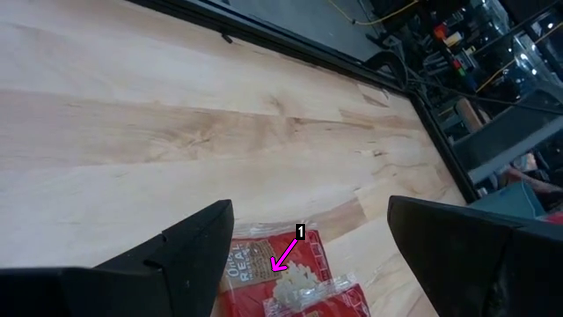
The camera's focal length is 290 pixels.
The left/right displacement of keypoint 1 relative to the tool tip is 1.7 cm to the left.
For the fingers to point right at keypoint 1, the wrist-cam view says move down.
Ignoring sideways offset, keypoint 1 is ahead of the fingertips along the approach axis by 5.3 cm.
